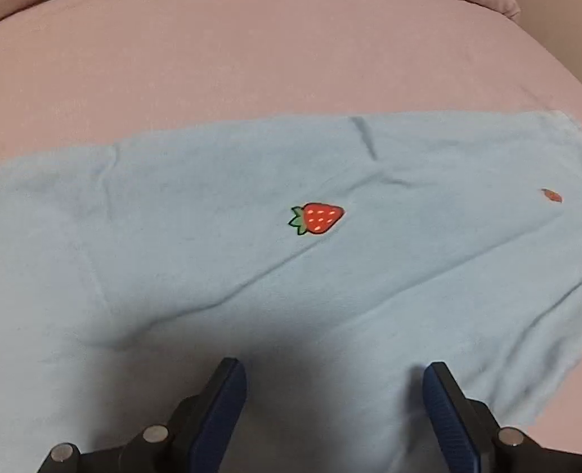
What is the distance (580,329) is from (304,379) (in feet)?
0.49

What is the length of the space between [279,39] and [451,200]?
162 mm

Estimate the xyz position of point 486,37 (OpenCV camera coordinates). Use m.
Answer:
(0.238, -0.273, 0.346)

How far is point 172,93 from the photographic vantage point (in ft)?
0.55

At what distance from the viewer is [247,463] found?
3.46 inches

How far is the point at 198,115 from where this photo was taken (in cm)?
16.1

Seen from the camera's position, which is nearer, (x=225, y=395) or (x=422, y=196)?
(x=225, y=395)

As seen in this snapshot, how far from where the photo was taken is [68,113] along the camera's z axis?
151mm

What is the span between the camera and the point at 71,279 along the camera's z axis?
0.11m

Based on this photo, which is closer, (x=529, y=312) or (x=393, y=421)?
(x=393, y=421)

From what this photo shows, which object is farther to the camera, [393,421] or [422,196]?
[422,196]

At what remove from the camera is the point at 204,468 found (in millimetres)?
66

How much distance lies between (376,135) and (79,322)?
159 mm

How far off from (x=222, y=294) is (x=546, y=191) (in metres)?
0.21

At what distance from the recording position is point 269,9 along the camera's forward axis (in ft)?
0.81

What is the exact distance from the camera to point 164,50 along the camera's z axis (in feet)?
0.63

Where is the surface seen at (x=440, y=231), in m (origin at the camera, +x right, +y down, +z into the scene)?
(0.066, -0.003, 0.145)

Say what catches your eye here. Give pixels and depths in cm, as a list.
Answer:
- pink bed (225, 53): 19.7 cm
